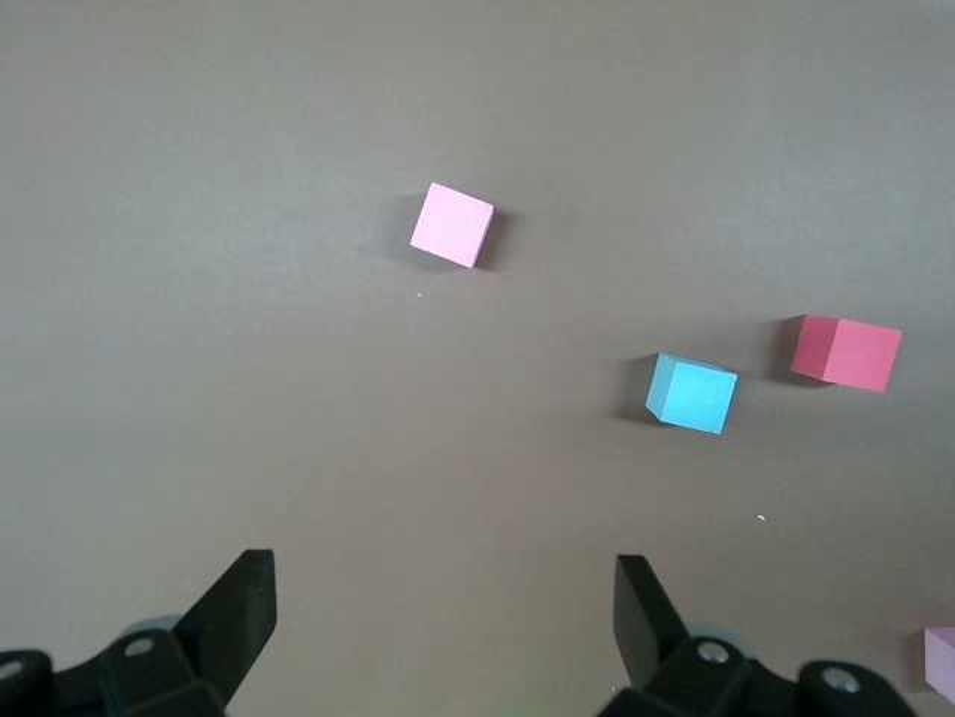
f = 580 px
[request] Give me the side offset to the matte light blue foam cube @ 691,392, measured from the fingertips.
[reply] 20.6cm to the right
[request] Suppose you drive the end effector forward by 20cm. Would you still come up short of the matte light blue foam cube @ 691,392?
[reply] Yes
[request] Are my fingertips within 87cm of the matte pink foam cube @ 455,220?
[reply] Yes
